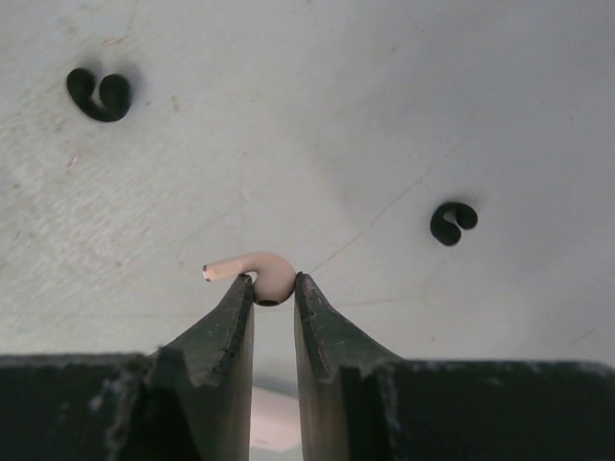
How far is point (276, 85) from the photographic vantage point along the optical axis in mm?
195

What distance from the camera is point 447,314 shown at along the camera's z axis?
28.7 cm

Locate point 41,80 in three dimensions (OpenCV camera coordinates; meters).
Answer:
(-0.114, -0.065, 0.168)

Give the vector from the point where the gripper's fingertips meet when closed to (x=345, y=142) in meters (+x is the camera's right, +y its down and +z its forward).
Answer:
(0.032, -0.063, 0.067)

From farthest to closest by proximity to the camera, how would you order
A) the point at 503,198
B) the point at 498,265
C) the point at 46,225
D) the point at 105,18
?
the point at 498,265, the point at 503,198, the point at 46,225, the point at 105,18

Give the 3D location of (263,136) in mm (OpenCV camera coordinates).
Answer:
(-22, -46, 204)

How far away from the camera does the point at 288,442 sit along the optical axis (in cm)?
26.9

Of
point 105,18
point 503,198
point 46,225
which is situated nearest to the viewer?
point 105,18

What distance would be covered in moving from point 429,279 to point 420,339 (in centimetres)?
4.9

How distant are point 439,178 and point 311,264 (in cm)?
8.7

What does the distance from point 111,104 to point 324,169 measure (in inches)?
4.19

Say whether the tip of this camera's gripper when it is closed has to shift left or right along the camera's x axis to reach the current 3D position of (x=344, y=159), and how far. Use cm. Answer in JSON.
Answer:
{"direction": "right", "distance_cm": 3.2}

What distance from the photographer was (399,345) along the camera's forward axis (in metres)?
0.289

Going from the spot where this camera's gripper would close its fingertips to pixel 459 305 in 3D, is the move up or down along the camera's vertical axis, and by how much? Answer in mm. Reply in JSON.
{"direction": "down", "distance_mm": 33}

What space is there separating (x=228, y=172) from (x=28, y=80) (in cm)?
9.5

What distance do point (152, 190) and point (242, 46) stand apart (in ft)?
0.266

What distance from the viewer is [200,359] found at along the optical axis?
74mm

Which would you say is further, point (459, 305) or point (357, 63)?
point (459, 305)

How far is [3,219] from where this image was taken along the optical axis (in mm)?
188

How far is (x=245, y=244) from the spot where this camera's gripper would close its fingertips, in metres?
0.081

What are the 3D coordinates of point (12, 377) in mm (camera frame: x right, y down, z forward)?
(-24, 12, 32)

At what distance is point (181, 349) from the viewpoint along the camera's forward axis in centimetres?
8.0

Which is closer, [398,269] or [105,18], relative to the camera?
[105,18]

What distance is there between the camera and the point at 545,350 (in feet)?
1.080

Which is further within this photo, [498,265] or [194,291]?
[498,265]

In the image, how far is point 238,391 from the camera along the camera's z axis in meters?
0.088

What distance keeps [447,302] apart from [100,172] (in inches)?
8.87
